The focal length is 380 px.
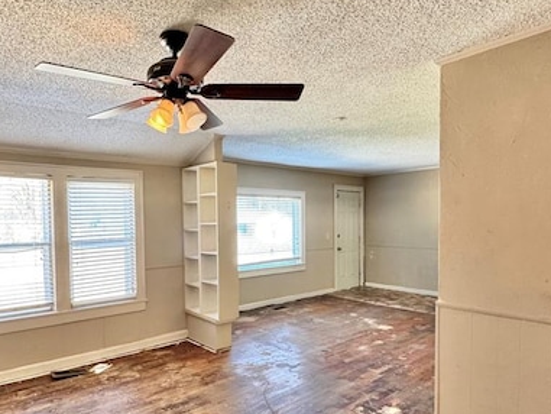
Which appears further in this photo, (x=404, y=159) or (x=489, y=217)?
(x=404, y=159)

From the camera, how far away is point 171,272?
14.1 ft

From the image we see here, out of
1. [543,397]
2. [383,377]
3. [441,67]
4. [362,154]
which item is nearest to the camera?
[543,397]

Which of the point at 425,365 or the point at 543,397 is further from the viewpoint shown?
the point at 425,365

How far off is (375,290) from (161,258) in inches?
189

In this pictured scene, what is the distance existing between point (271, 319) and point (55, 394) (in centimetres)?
313

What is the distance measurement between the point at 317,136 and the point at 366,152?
1383 millimetres

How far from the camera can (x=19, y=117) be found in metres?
2.86

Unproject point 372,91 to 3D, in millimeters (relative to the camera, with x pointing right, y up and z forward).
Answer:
(682, 834, 3041)

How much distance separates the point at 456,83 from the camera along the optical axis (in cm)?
244

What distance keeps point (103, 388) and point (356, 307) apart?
422 cm

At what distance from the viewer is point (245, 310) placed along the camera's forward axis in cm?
586

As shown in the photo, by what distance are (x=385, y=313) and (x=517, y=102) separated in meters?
4.19

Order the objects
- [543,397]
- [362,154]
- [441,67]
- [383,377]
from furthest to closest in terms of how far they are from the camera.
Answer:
[362,154], [383,377], [441,67], [543,397]

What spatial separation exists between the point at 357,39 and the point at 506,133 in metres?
0.94

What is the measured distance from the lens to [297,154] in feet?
18.2

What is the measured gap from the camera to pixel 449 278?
2.44 metres

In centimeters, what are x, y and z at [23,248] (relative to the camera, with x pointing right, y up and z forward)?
(-237, -39, 324)

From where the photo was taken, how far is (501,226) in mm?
2268

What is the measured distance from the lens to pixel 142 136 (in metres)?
3.64

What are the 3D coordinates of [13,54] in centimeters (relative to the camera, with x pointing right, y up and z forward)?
(-145, 84, 197)

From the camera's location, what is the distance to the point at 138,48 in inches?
80.2

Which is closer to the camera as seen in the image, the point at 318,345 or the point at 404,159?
the point at 318,345
